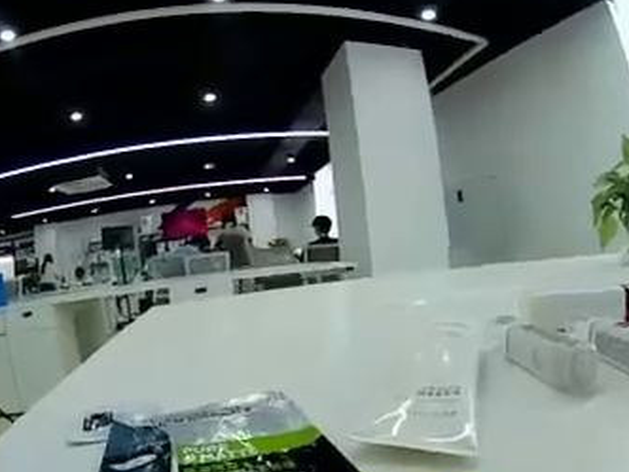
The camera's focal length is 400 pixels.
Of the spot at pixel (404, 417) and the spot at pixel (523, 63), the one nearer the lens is the spot at pixel (404, 417).
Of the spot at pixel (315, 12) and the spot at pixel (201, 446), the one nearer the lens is the spot at pixel (201, 446).
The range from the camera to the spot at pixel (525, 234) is 2.8 m.
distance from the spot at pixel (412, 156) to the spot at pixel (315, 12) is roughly 1.3 m
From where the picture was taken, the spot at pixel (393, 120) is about 2.9 m away.
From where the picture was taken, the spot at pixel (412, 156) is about 2.9 m away.
